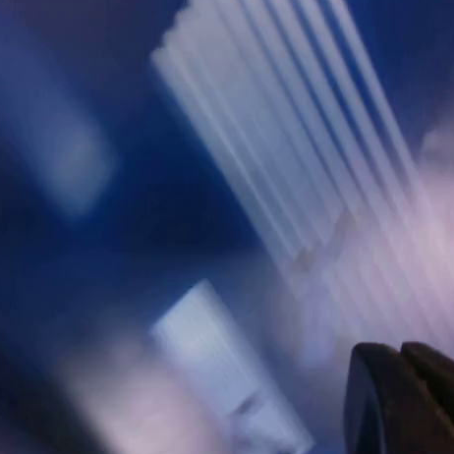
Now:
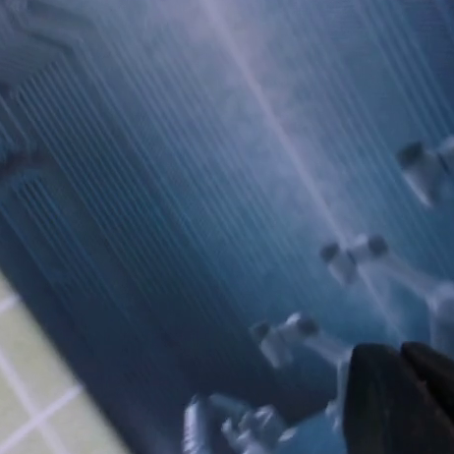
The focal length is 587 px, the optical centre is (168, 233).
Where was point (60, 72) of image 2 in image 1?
out of view
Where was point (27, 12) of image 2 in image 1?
out of view
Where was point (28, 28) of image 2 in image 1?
out of view
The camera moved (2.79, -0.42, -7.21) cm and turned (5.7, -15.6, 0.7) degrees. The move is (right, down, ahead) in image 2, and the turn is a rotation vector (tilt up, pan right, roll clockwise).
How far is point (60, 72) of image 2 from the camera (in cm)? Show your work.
In image 1: out of view, so can't triangulate
Estimated depth ~ 24.7 cm
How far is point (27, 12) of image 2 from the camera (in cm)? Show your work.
In image 1: out of view, so can't triangulate
Estimated depth ~ 24.6 cm
